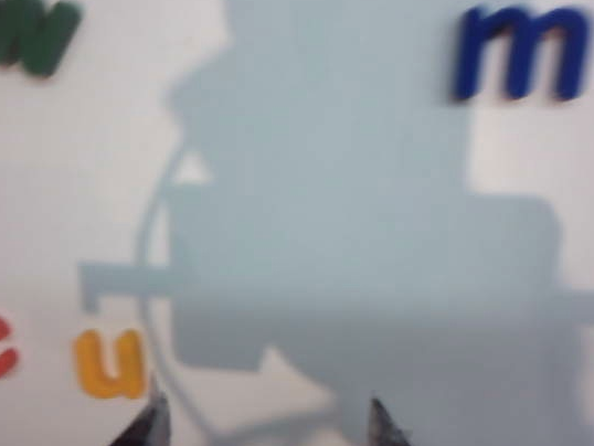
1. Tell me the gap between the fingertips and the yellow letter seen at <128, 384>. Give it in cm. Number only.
10.0
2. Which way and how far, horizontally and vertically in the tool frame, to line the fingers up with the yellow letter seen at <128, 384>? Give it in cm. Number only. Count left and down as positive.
[5.7, 6.2]
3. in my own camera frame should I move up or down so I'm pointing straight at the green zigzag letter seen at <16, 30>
up
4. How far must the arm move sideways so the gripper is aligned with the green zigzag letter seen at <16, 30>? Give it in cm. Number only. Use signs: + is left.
8.1
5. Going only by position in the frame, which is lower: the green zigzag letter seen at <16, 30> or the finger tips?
the finger tips
